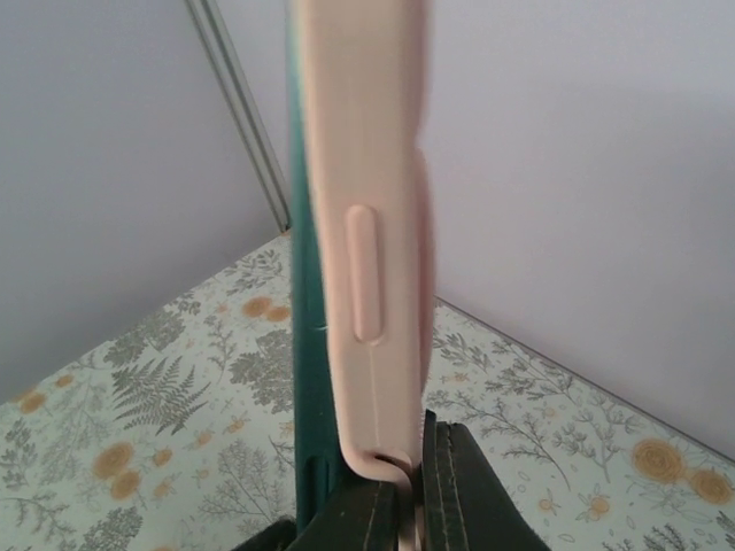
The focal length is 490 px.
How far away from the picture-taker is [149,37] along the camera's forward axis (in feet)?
2.098

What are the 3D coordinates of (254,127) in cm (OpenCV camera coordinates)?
(-16.6, -21.9, 74.9)

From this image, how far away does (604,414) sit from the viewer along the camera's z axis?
433mm

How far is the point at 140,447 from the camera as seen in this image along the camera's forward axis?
0.537 meters

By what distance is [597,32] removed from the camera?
28.2 cm

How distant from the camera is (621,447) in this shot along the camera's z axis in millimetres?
406

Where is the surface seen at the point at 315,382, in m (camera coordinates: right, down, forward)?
(-0.008, 0.017, 0.080)

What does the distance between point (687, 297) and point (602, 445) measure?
0.513 ft

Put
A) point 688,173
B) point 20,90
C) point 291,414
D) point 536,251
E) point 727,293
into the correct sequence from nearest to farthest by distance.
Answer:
point 688,173
point 727,293
point 536,251
point 291,414
point 20,90

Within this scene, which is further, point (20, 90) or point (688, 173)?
point (20, 90)

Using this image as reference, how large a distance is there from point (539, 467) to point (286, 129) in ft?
1.747

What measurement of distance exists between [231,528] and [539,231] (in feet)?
1.227

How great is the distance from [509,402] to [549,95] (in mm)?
283

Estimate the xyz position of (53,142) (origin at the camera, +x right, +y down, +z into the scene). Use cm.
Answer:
(-37.5, -15.9, 62.1)

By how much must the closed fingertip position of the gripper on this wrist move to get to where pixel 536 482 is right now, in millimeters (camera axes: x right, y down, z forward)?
(133, 140, 308)

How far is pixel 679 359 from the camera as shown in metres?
0.368

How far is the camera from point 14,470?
0.553 metres

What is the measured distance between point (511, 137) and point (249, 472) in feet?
1.268

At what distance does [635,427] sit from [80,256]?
27.34 inches

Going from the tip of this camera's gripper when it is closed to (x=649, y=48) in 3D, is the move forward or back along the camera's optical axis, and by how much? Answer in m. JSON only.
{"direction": "forward", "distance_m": 0.169}

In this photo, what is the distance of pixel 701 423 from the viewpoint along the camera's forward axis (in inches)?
15.17

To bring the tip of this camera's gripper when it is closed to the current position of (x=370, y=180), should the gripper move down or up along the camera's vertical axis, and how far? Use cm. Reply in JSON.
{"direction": "up", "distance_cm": 4.6}

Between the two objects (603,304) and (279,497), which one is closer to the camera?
(603,304)

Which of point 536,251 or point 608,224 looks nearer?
point 608,224

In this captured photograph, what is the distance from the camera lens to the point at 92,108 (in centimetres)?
63.2

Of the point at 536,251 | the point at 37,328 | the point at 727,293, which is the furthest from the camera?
the point at 37,328

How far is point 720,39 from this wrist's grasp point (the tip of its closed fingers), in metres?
0.269
